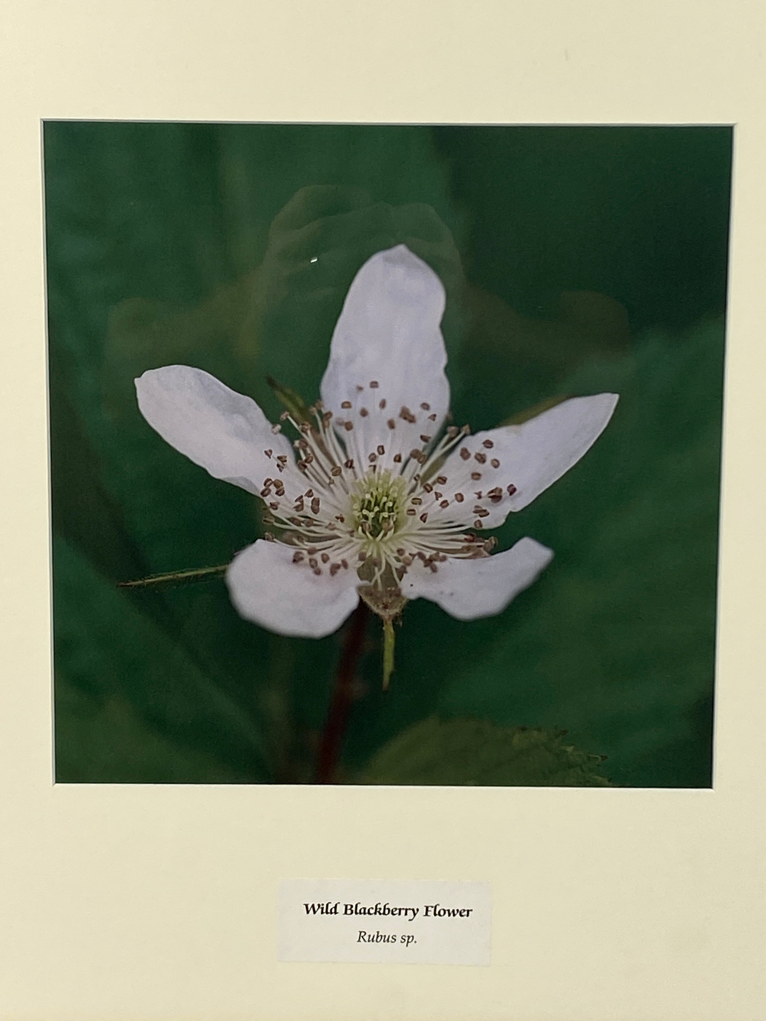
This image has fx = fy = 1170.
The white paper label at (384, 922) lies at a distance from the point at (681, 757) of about 13.0 centimetres.
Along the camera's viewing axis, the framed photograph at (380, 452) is 43.4 centimetres out.
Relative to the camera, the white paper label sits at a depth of 44.6 centimetres.
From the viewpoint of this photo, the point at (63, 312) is 43.3 centimetres away.
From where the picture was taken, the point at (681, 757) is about 44.3 centimetres away.
